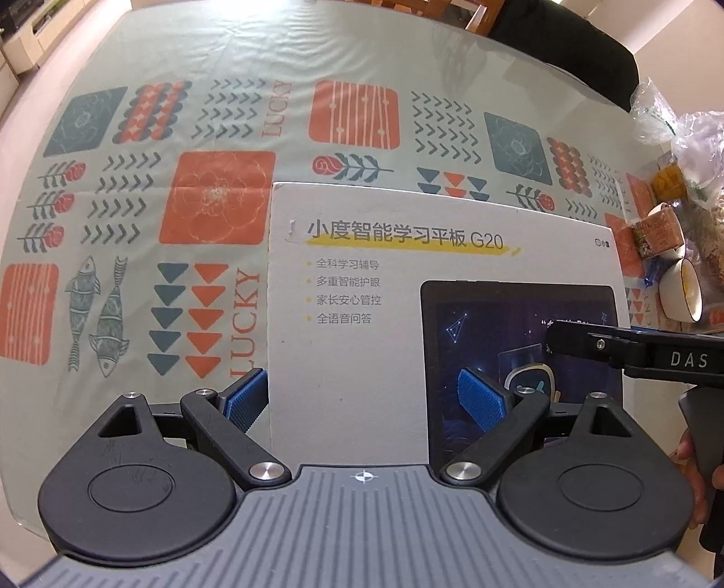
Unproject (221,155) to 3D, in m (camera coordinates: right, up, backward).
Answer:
(-0.143, 0.134, -0.291)

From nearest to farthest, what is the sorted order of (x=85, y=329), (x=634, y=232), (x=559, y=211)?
(x=85, y=329)
(x=559, y=211)
(x=634, y=232)

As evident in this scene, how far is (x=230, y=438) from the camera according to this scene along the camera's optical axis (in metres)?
0.07

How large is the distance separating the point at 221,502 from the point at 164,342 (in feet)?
0.79

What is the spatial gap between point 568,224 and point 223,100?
0.35 metres

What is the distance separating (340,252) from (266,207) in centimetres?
17.5

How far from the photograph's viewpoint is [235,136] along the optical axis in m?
0.30

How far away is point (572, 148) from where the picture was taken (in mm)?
430

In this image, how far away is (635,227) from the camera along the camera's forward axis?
1.366 ft

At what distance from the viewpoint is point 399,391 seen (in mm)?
137

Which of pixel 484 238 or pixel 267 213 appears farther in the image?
pixel 267 213

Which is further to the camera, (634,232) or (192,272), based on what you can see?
(634,232)

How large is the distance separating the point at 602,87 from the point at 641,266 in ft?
1.69

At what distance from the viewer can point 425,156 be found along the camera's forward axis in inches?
13.62

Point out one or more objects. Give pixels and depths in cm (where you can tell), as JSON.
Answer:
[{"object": "flat white tablet box", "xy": [384, 316], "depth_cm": 14.4}, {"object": "snack carton", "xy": [658, 230]}]

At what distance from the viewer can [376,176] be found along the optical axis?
32.5 centimetres

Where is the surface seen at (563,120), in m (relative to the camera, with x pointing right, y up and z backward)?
(0.333, 0.289, -0.445)

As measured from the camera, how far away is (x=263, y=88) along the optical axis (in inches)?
12.58
